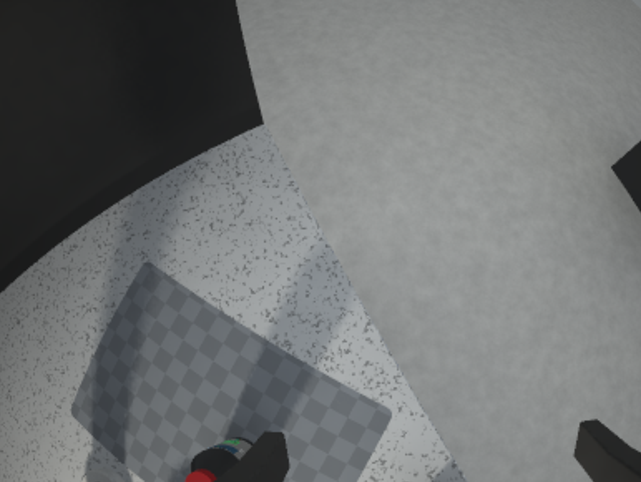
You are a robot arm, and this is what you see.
Checking: how far is the bottle at pixel [215, 464] from my camera right now?
Options: 17 inches | 12 inches
12 inches
Find the depth of the spot at pixel [351, 414].
Options: 25 inches | 40 inches | 16 inches
16 inches
How far are the bottle at pixel [215, 464] and the spot at pixel [570, 452] from each other?
Options: 56 inches | 33 inches
56 inches
Seen from the camera, which is farther off, the spot at pixel [570, 452] or the spot at pixel [479, 0]?
Options: the spot at pixel [570, 452] | the spot at pixel [479, 0]
the spot at pixel [479, 0]
